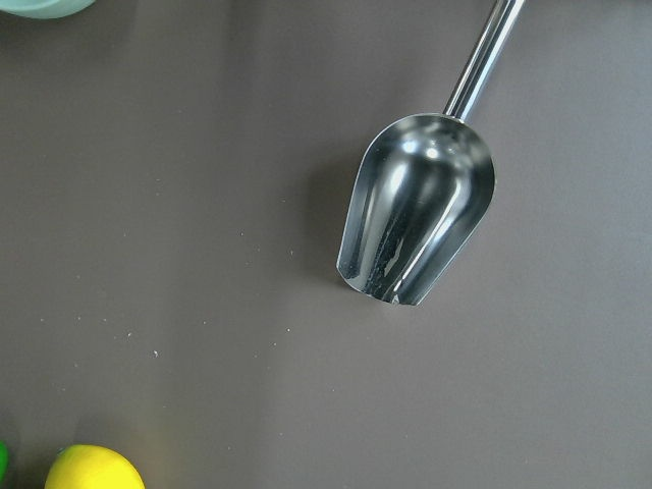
What's the as-the-crow-flies distance from the point at (79, 111) to the point at (550, 122)?
A. 66 cm
B. 22 cm
C. 38 cm
C

At what distance from the camera does the point at (527, 410) appear?
A. 38 cm
B. 68 cm
A

How far away does the point at (79, 111) sit from the point where this was shot?
A. 25 cm
B. 39 cm
B

What's the distance from my viewpoint to the point at (47, 30)?
A. 26 cm
B. 39 cm
B

Compute the depth of the point at (581, 412) in camera coordinates.
A. 18 cm
B. 80 cm
C. 38 cm
C

I want to know how far the point at (351, 256) is from the camera.
A. 36 cm
B. 59 cm
A

